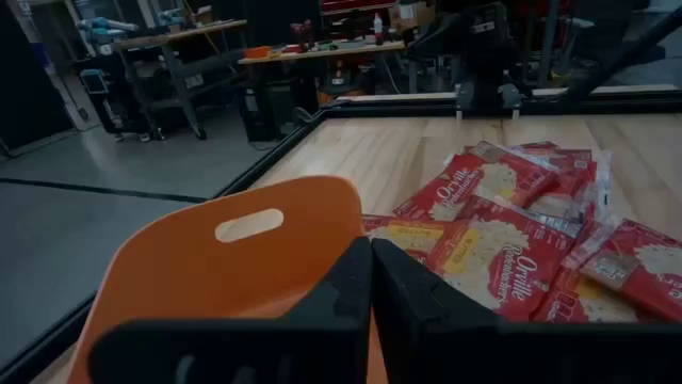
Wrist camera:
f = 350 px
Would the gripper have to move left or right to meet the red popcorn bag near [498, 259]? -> right
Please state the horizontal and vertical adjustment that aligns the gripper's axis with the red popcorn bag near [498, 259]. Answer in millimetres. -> 142 millimetres to the right, 121 millimetres down
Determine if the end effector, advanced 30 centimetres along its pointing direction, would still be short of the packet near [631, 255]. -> no
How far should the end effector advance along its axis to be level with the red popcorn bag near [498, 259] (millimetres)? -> approx. 203 millimetres
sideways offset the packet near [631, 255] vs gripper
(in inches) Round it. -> 10 inches to the right
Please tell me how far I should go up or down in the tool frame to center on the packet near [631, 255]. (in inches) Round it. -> 4 inches down
